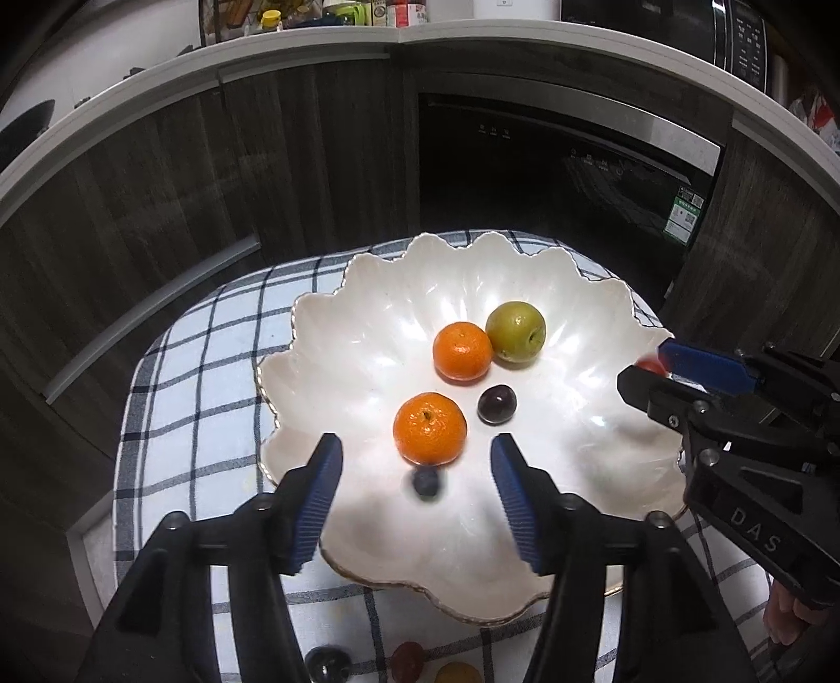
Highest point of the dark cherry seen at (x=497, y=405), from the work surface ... 32 millimeters
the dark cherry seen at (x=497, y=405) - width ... 29 millimeters
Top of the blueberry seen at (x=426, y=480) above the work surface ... 28 millimeters
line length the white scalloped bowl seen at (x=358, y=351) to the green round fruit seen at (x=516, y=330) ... 120 millimeters
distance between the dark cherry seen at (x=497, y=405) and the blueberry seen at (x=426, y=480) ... 70 millimeters
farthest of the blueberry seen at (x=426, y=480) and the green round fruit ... the green round fruit
